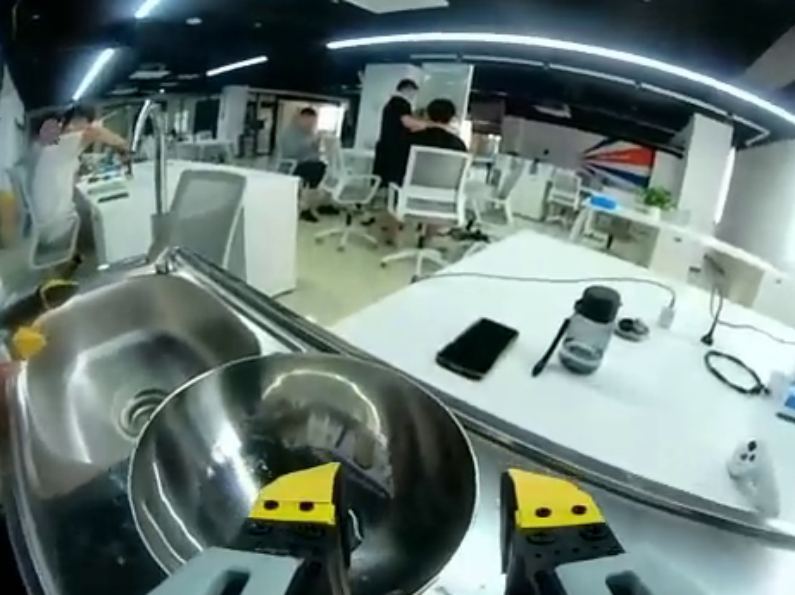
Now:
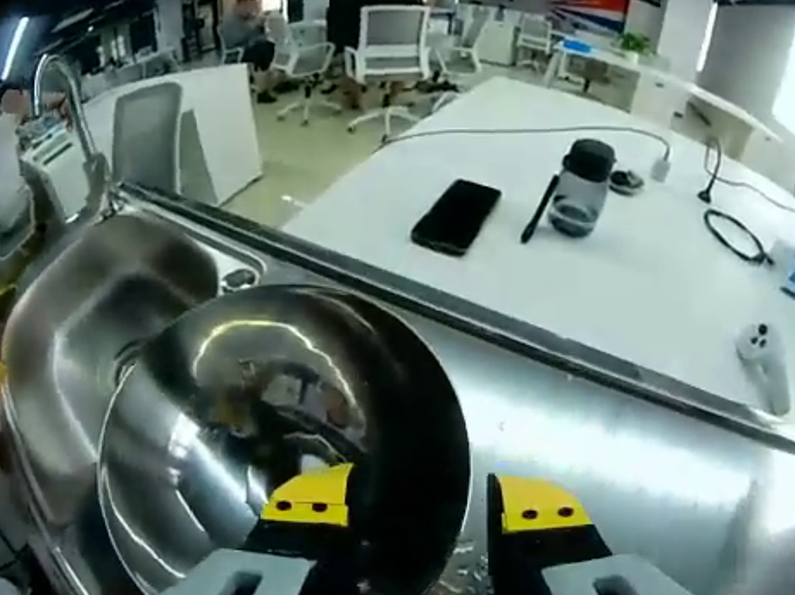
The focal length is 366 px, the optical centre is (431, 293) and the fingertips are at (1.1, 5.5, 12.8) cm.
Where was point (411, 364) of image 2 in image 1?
[438, 426]
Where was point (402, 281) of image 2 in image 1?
[429, 386]
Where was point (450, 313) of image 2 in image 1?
[470, 418]
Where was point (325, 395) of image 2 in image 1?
[360, 445]
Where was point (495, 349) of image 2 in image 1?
[503, 451]
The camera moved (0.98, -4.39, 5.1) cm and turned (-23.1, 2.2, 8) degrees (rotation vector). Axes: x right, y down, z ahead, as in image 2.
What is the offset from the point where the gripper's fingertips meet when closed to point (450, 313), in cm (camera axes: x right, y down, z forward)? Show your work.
In image 1: (470, 418)
Lens distortion: too large to triangulate
Depth by eye: about 30.8 cm
Right of the camera = (x - centre x) * depth / focal length = (450 - 431) * 30.8 / 366 = 1.6 cm
Down from the camera = (y - centre y) * depth / focal length = (313 - 293) * 30.8 / 366 = 1.7 cm
Offset = (right, down, depth) - fingertips = (1.6, 1.7, 30.8) - (1.1, 5.5, 12.8) = (0.5, -3.8, 18.0) cm
Between the fingers? no
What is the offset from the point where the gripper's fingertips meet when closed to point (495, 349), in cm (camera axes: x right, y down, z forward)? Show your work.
In image 1: (503, 451)
Lens distortion: too large to triangulate
Depth by eye: about 29.2 cm
Right of the camera: about 5.3 cm
Down from the camera: about 4.5 cm
Offset = (right, down, depth) - fingertips = (5.3, 4.5, 29.2) - (1.1, 5.5, 12.8) = (4.2, -1.0, 16.4) cm
Between the fingers? no
